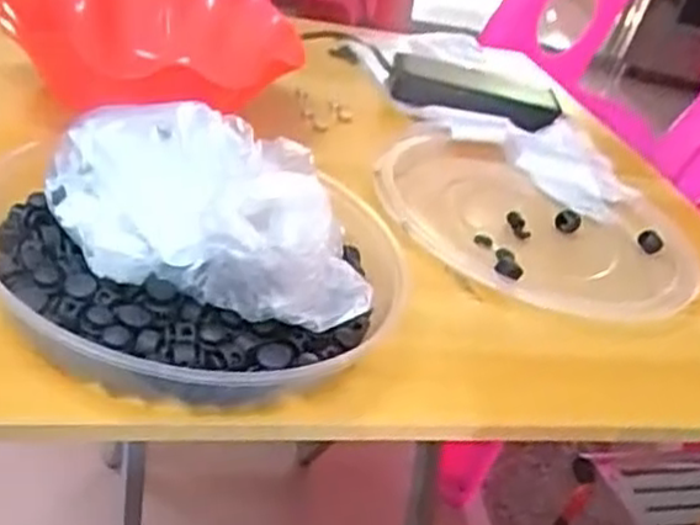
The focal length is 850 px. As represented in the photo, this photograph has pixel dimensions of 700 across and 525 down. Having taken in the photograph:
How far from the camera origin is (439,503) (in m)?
1.095

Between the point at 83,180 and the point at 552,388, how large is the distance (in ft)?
0.997

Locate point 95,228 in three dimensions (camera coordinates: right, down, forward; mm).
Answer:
(-134, -18, 440)

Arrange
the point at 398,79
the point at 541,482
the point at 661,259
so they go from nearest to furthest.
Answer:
1. the point at 661,259
2. the point at 398,79
3. the point at 541,482

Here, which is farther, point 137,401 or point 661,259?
point 661,259

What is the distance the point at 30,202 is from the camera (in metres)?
0.479

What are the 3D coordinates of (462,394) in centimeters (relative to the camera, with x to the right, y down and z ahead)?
(6.3, 7.6, 49.0)

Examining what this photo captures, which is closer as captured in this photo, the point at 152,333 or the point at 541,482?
the point at 152,333

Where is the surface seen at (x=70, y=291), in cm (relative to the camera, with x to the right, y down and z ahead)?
(-14.3, 1.5, 42.4)

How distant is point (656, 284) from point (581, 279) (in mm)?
59

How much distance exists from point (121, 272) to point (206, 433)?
97 millimetres

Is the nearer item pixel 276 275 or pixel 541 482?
pixel 276 275

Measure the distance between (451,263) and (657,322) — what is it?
0.137 metres

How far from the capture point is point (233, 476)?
1.098 metres

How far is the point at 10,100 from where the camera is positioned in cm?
64.9

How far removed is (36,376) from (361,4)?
188.6cm

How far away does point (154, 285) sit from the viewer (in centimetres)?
42.2

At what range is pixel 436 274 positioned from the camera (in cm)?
55.1

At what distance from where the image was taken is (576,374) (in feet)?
1.756

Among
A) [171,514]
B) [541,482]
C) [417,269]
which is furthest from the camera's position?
[541,482]

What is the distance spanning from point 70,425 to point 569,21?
1.163m

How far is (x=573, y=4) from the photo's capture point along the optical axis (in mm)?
1327

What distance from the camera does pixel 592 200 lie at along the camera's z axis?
2.387ft
